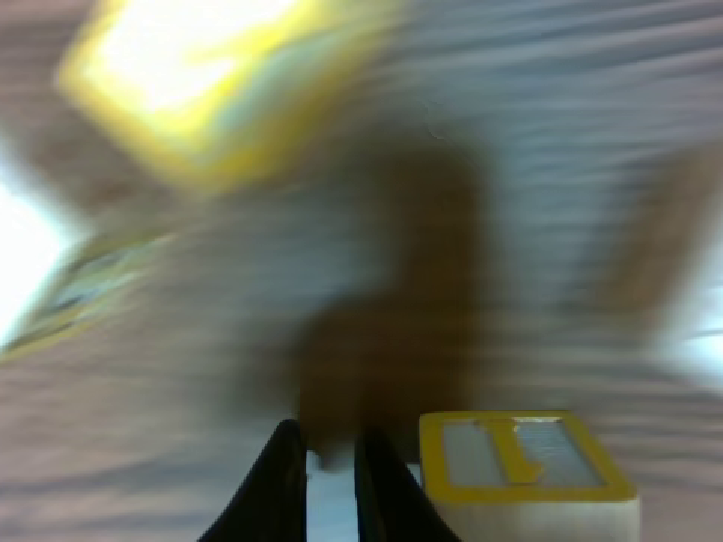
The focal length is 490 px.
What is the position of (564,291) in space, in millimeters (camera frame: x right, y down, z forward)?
(38, 4, 93)

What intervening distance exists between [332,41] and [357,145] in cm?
2.0

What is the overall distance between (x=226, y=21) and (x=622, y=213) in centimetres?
8.1

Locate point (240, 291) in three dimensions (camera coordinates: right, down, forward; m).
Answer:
(-0.025, 0.004, 0.099)

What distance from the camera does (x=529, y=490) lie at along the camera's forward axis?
70mm

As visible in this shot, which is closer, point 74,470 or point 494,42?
point 494,42

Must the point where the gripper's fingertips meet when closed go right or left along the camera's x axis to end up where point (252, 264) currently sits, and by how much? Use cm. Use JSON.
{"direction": "left", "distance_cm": 1.8}

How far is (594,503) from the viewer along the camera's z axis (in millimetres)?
68

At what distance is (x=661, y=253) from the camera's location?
0.296 ft

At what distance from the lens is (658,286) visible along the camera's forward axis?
91mm

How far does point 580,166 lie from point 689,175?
0.73 inches

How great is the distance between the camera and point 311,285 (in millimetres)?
98

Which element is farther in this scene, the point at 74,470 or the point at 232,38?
the point at 74,470

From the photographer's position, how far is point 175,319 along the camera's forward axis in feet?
0.334

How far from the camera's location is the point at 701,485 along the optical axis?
0.313 ft

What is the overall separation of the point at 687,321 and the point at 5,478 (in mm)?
151

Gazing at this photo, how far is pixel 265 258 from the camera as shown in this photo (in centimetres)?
9.8

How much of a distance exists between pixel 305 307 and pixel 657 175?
69 mm

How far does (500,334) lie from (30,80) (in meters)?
0.108

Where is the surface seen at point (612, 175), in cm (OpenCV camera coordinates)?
(4.5, -1.7, 8.9)

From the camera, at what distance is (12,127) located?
0.098m

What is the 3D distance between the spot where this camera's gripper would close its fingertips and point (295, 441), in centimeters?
1.6

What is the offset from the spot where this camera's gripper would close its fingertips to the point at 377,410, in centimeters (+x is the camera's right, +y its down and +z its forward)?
(0.7, -0.6, 0.5)
